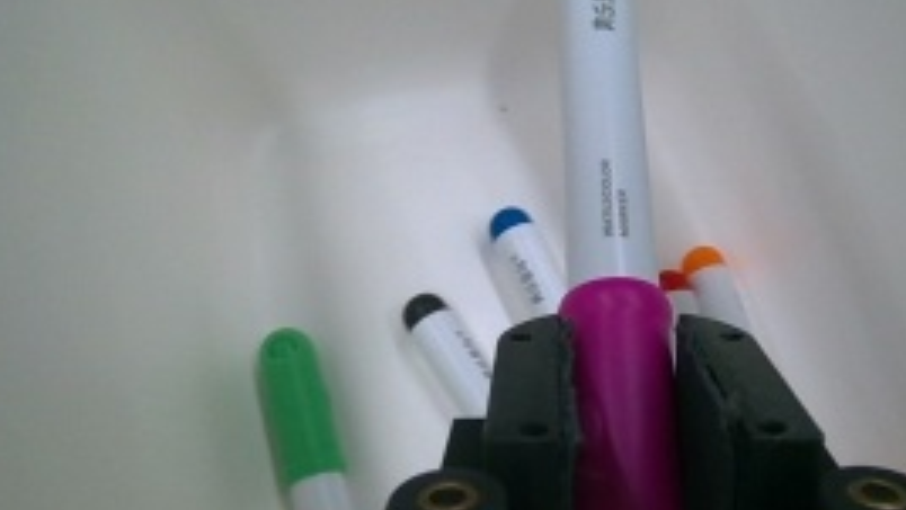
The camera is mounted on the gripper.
1. Is the green cap at pixel [295, 393] less or more of a hazard to an arm working on the right side of the view than to one on the left? Return JSON.
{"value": "less"}
2. To get the green cap at pixel [295, 393] centred in the shot as soon as possible, should the camera turn right or left? Return JSON.
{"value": "left"}
3. Left or right: which direction should I push the white bin at pixel [201, 123] to close its gap with the photo's centre line? Return JSON.
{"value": "right"}
